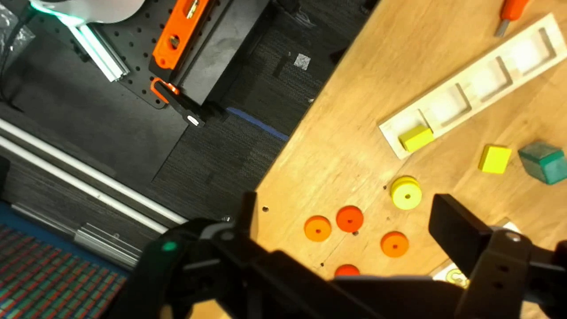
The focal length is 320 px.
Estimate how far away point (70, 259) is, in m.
1.342
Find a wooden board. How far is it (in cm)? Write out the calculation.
Position in the image: (534, 50)
Opposite edges: (464, 68), (488, 106)
Size in the image = √((488 - 464)² + (106 - 68)²) = 45 px
Physical size ≈ 5.6 cm
Distance from the camera = focal length × physical size / size in the image = 320 × 5.6 / 45 = 39.8 cm
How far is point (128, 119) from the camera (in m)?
0.549
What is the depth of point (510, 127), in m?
0.405
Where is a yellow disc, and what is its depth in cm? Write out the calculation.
Position in the image: (406, 191)
Opposite edges: (400, 177), (411, 208)
Size in the image = √((411 - 400)² + (208 - 177)²) = 33 px
Physical size ≈ 4.2 cm
Distance from the camera = focal length × physical size / size in the image = 320 × 4.2 / 33 = 40.7 cm
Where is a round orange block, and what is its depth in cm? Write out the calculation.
Position in the image: (317, 224)
Opposite edges: (304, 228), (331, 228)
Size in the image = 331 - 304 = 27 px
Physical size ≈ 3.8 cm
Distance from the camera = focal length × physical size / size in the image = 320 × 3.8 / 27 = 45.0 cm
